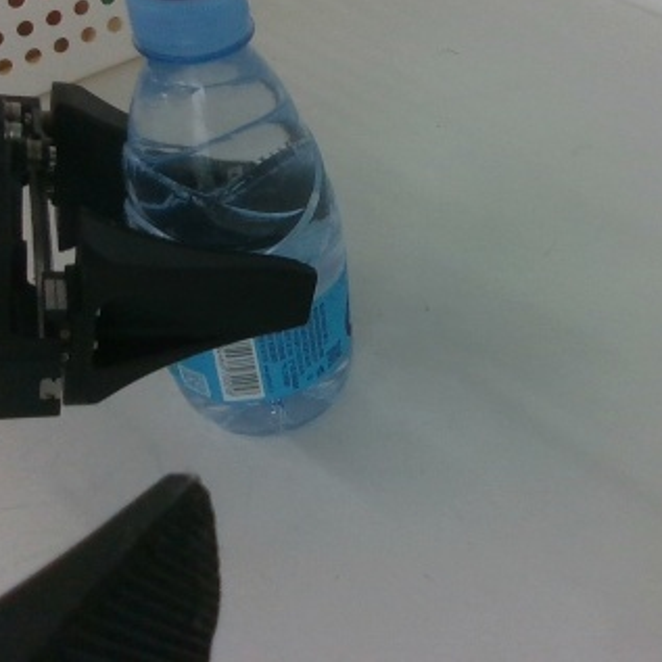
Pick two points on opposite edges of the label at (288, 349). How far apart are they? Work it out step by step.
True size ≈ 5.7 cm
Edges: (205, 396), (349, 316)
Size in pixels = √((349 − 205)² + (396 − 316)²) = 165 px
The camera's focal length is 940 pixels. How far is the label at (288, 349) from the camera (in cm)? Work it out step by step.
Depth = focal length × true size ÷ size in pixels = 940 × 5.7 ÷ 165 = 32.5 cm
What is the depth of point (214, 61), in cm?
25.6
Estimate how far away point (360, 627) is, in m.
0.298
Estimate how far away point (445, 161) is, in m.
0.484
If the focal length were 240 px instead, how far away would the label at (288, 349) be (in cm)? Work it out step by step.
Depth = focal length × true size ÷ size in pixels = 240 × 5.7 ÷ 165 = 8.3 cm
